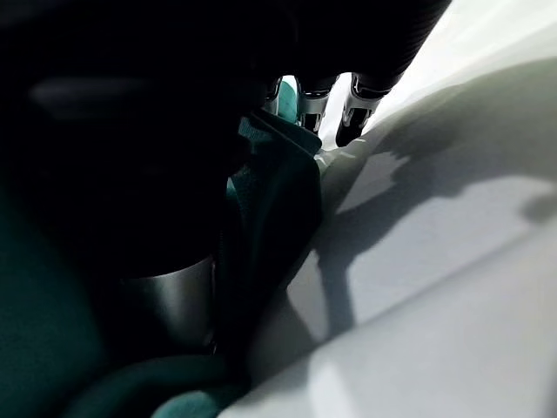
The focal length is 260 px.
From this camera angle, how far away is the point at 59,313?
1.95 inches

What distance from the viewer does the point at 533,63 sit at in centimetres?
7.1

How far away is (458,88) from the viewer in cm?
9.0

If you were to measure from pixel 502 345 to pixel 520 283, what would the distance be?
0.011m

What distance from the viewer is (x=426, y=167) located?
0.072 meters

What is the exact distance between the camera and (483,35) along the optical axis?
0.111 m

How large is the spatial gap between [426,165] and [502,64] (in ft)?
0.143

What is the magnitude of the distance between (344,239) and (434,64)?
11.6 centimetres

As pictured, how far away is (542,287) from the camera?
3.9 cm

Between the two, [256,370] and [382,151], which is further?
[382,151]

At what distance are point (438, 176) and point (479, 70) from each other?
2.05 inches

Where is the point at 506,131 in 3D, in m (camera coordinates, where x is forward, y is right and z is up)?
(0.061, 0.055, 0.020)

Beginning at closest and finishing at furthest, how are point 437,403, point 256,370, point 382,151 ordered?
1. point 437,403
2. point 256,370
3. point 382,151

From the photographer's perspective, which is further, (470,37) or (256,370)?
(470,37)

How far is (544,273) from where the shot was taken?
0.040m

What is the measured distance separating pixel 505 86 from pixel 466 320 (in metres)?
0.069

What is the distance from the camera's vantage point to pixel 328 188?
106mm

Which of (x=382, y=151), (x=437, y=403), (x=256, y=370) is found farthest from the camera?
(x=382, y=151)

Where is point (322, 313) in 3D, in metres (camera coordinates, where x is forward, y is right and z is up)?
(0.064, 0.012, -0.023)

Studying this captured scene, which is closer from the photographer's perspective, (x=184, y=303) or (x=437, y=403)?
(x=437, y=403)

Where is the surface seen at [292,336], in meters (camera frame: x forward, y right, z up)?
(0.065, 0.005, -0.029)

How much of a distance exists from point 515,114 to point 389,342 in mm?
63

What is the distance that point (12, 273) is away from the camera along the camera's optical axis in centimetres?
4.5
